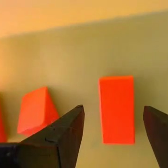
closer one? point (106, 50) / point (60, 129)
point (60, 129)
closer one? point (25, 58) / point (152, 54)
point (152, 54)
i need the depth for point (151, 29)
12 centimeters
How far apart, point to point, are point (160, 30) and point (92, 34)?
6 centimeters
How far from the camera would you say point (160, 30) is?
12 centimeters
